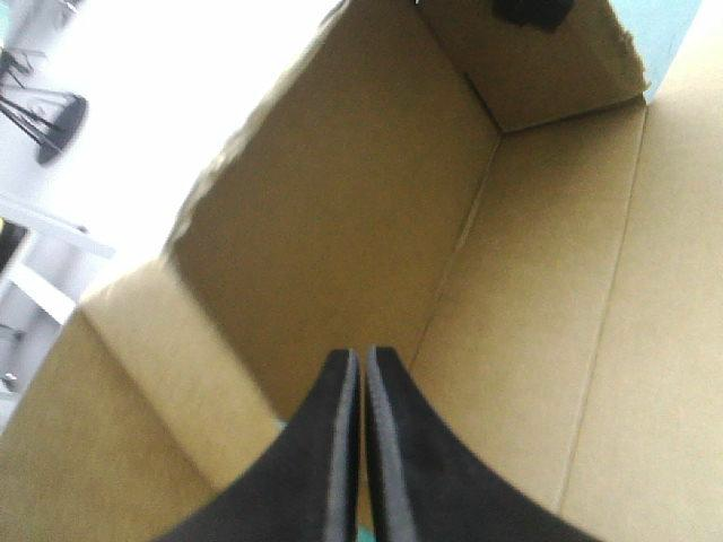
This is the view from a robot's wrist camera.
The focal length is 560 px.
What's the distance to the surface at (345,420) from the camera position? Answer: ~0.09 m
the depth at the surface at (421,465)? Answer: ~0.07 m
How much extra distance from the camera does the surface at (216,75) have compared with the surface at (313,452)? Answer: ~2.17 m
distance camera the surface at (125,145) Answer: ~2.42 m
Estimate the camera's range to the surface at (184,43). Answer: ~2.52 m
